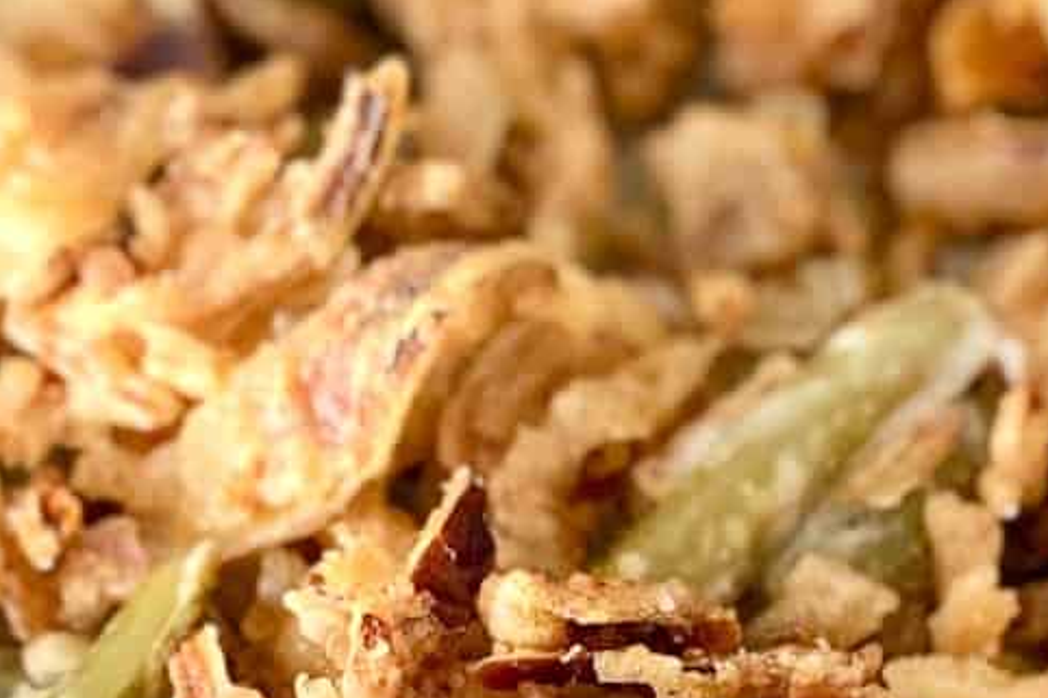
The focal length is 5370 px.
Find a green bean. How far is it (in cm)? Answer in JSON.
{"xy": [801, 442], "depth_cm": 55.6}
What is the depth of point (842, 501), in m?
0.556
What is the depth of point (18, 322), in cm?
56.0
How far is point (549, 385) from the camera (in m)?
0.558
